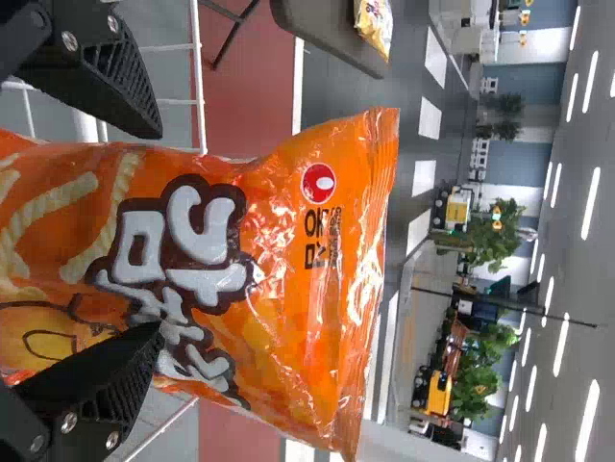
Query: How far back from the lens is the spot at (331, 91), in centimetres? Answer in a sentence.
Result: Measured from the camera, the spot at (331, 91) is 275 cm away.
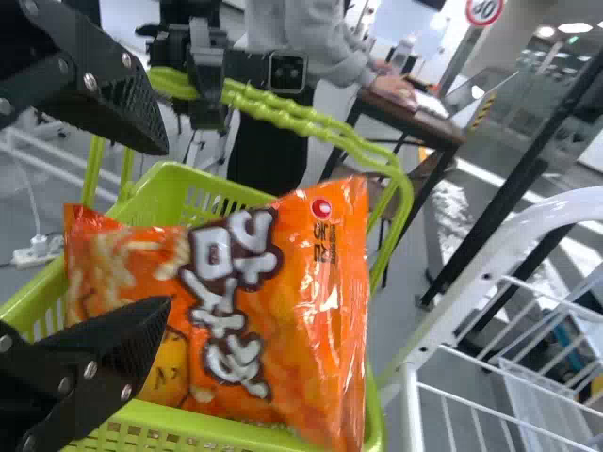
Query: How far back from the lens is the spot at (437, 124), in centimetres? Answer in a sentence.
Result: Measured from the camera, the spot at (437, 124) is 108 cm away.
